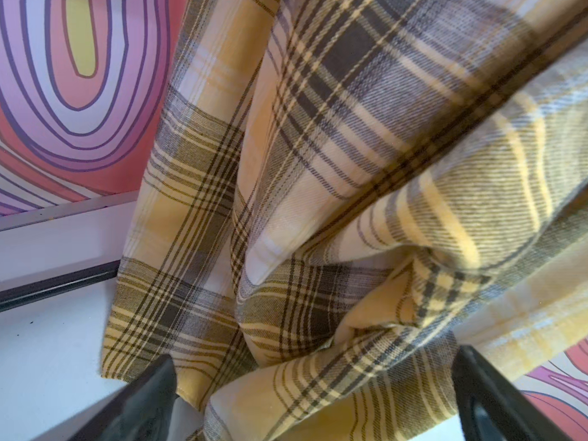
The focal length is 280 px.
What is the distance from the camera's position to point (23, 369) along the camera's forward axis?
29.0 centimetres

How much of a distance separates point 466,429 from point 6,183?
1.680 ft

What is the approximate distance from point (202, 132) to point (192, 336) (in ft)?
0.649

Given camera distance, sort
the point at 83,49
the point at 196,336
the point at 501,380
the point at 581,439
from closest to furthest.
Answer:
1. the point at 501,380
2. the point at 196,336
3. the point at 83,49
4. the point at 581,439

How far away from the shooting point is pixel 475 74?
0.097 metres

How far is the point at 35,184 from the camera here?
393 millimetres

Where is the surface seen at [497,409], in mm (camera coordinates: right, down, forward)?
(53, 46, 73)

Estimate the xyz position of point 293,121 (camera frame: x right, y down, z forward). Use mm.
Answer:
(0, -45, 136)

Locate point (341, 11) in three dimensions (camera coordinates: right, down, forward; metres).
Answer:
(0.020, -0.083, 0.116)

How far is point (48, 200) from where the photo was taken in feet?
1.375

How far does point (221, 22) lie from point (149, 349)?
0.296 metres

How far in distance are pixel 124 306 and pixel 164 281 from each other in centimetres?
5.7

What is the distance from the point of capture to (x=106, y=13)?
1.053 feet

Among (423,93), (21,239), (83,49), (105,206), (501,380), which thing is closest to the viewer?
(501,380)

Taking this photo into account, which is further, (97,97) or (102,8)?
(97,97)

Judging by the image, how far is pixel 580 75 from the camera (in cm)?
6.7

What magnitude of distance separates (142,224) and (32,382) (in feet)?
0.625

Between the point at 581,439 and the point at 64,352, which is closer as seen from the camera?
the point at 64,352

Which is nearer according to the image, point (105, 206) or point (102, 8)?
point (102, 8)

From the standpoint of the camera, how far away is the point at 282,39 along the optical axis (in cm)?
14.6

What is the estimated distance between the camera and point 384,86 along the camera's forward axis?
109 millimetres

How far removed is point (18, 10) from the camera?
10.77 inches
